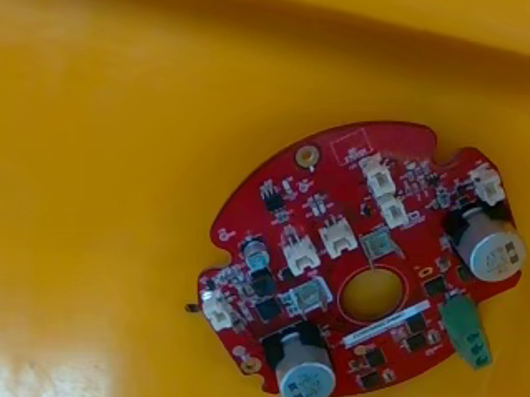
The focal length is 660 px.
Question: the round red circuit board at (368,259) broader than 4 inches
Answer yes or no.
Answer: No

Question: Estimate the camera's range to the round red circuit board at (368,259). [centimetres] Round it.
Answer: It's about 18 centimetres away.

